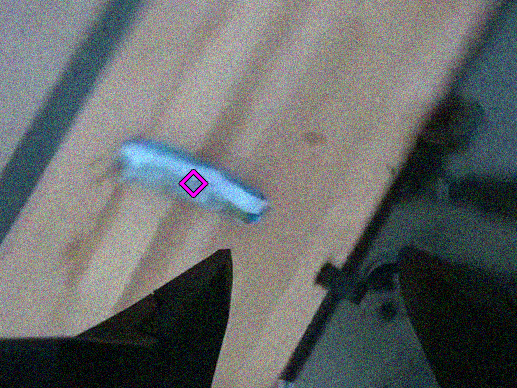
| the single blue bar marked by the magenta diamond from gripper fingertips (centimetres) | 21.3 |
